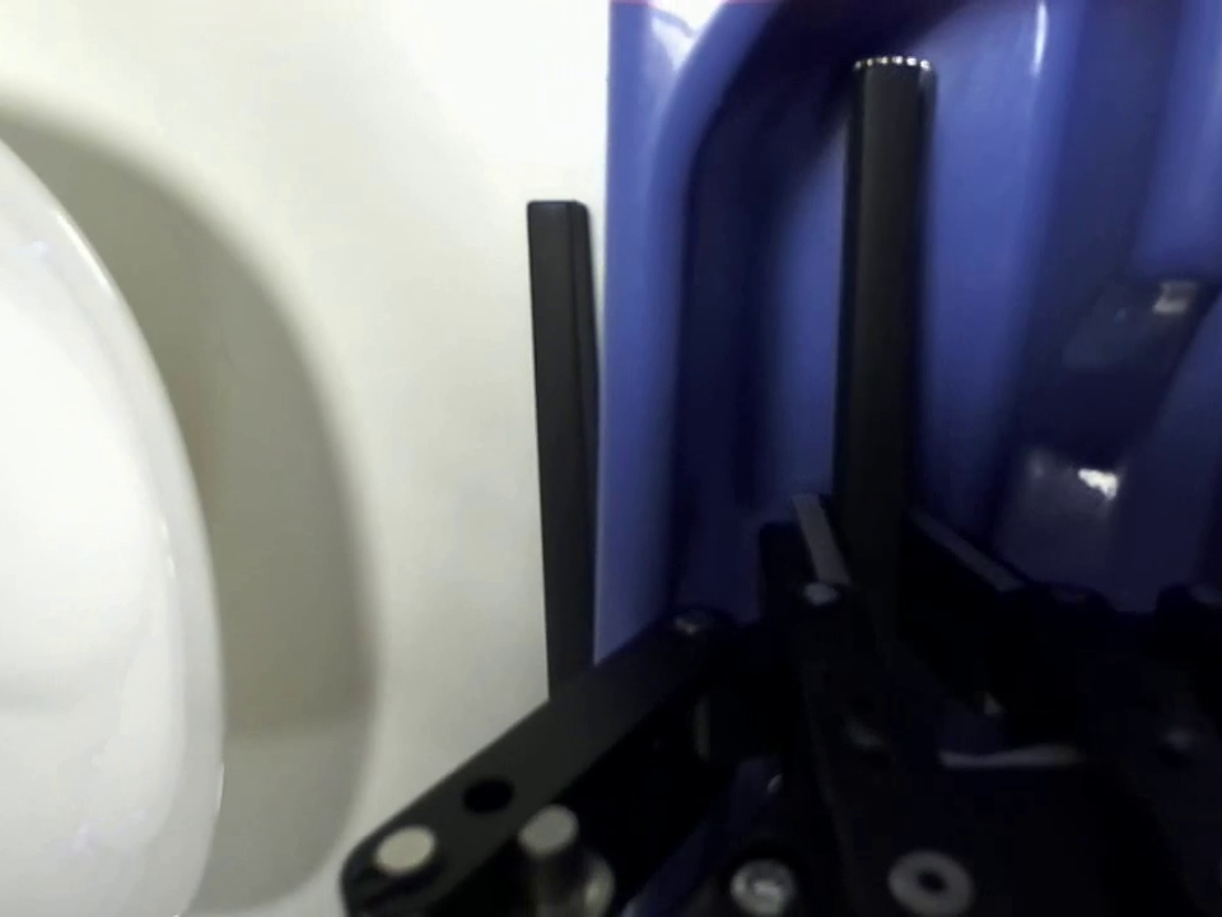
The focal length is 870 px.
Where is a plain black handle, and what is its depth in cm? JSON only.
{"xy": [563, 420], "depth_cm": 17.2}
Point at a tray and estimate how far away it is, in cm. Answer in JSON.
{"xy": [976, 191], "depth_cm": 14.4}
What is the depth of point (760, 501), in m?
0.17
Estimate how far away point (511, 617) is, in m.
0.19
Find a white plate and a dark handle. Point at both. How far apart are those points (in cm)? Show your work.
White plate: at (35, 510), depth ~ 20.8 cm
Dark handle: at (884, 256), depth ~ 14.2 cm
Difference in the image plane ~ 19.4 cm
Depth difference = 20.8 - 14.2 = 6.6 cm
Total distance = sqrt(difference in the image plane**2 + depth difference**2) = sqrt(19.4**2 + 6.6**2) = 20.5 cm
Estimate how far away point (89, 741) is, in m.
0.23
